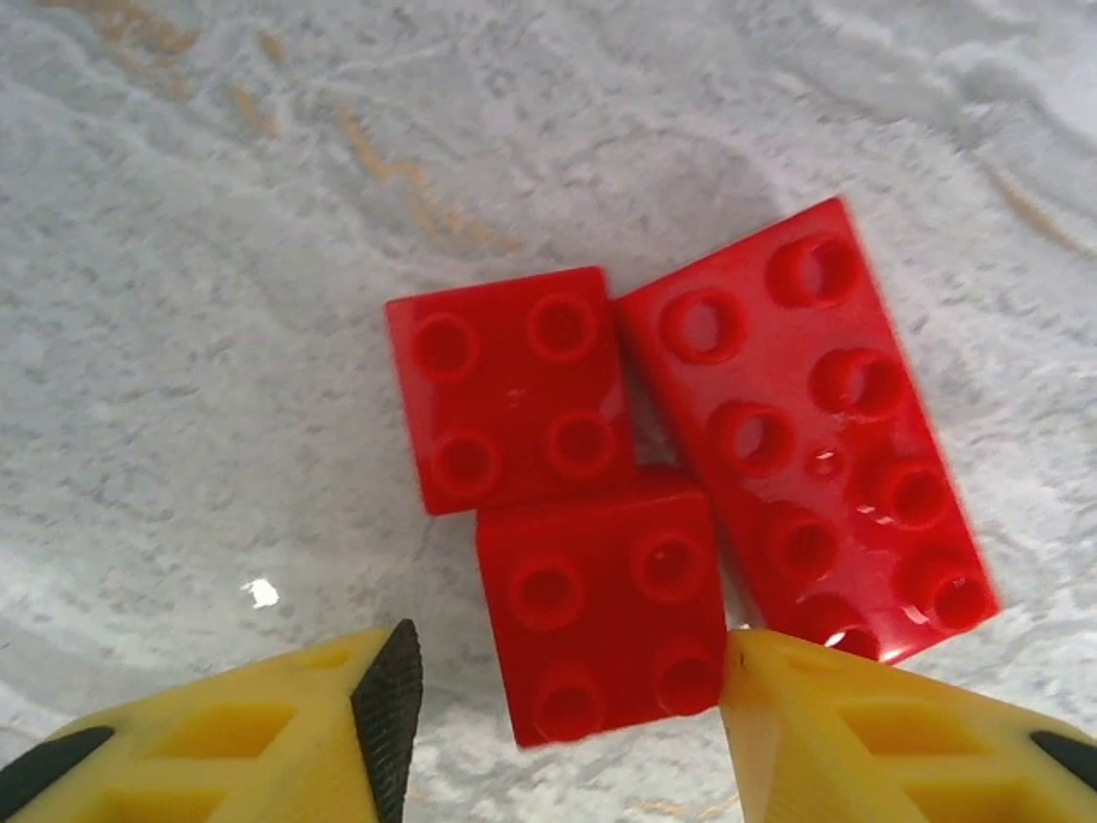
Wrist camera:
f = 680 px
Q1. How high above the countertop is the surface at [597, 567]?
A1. 0.019 m

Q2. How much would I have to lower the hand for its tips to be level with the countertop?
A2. 0.018 m

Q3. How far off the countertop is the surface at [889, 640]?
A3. 0.019 m

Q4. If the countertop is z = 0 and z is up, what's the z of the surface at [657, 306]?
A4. 0.017 m

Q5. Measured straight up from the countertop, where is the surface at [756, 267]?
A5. 0.018 m

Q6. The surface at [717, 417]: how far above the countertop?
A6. 0.018 m

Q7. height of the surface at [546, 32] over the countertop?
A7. 0.000 m

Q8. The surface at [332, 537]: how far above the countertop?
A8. 0.000 m

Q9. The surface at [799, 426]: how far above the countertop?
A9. 0.018 m

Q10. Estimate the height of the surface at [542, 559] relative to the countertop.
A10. 0.020 m

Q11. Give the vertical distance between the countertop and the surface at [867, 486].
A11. 0.018 m

